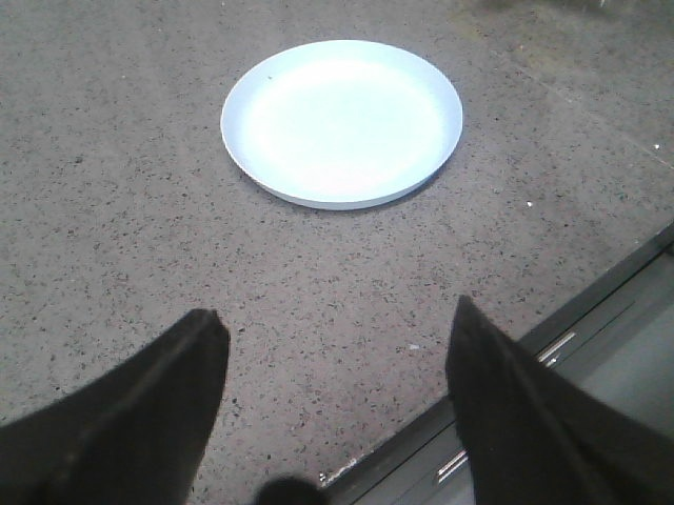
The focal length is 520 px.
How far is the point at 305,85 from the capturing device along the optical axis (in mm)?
438

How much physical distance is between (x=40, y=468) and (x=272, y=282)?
26.6cm

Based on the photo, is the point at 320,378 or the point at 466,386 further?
the point at 320,378

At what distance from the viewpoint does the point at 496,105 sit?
420mm

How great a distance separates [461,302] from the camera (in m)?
0.117

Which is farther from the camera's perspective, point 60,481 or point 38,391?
point 38,391

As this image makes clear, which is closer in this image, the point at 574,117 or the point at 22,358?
the point at 22,358

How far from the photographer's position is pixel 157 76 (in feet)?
1.509

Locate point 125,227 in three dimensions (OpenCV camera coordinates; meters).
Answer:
(-0.146, -0.001, 0.357)

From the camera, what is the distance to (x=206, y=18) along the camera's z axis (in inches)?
20.24

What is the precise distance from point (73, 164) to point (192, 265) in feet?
0.467

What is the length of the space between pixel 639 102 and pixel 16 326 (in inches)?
18.70

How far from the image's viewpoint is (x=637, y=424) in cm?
7.3

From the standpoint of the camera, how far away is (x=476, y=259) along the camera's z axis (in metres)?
0.332

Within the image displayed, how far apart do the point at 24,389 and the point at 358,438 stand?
0.615 feet

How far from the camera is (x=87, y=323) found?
12.34 inches

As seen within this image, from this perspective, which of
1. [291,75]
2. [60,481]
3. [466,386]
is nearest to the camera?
[60,481]

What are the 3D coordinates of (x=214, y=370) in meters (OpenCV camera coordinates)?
(-0.026, 0.030, 0.109)

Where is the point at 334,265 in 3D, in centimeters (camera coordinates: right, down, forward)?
(-0.2, 2.4, 33.2)

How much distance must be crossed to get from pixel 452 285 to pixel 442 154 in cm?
10.2

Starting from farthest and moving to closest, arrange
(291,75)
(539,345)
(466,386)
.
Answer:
(291,75) → (539,345) → (466,386)

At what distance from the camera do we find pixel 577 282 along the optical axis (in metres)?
0.319

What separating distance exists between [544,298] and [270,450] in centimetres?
18.1
